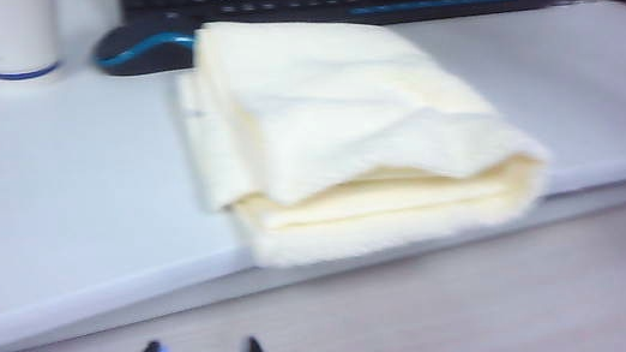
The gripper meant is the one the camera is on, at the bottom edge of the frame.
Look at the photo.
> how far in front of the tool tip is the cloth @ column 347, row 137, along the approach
20.0 cm.
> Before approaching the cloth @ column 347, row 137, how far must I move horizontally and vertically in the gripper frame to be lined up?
Right: 5.6 cm, down: 7.0 cm.
